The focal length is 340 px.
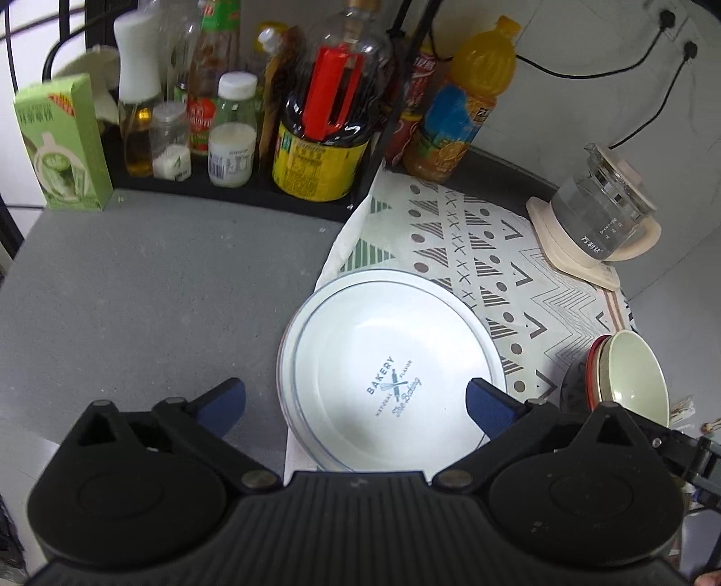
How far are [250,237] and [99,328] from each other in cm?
18.3

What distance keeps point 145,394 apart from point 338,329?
176 mm

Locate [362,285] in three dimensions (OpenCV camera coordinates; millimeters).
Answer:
(5, -12, 288)

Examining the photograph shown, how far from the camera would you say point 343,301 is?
11.04 inches

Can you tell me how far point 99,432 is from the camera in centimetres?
6.9

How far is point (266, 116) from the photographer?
0.313 m

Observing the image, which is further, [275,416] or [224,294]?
[224,294]

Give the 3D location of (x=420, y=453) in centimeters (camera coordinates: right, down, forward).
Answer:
(5.2, 12.7, 25.2)

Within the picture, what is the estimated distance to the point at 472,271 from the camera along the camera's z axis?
40.7cm

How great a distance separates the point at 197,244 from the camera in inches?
12.44

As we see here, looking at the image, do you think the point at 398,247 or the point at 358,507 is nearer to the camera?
the point at 358,507

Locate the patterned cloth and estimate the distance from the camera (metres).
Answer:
[473, 234], 0.447 metres

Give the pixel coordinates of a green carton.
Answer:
(63, 144)

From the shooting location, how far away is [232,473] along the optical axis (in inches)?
2.43

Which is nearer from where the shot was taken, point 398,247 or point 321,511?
point 321,511

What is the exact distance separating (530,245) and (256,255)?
16.10 inches

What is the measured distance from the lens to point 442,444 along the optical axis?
262 millimetres

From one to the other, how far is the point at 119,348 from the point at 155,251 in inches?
4.26

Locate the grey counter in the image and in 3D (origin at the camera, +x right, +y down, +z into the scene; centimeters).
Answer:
(157, 292), at (-18.9, -0.7, 27.7)

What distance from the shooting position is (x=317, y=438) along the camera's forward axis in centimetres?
21.7
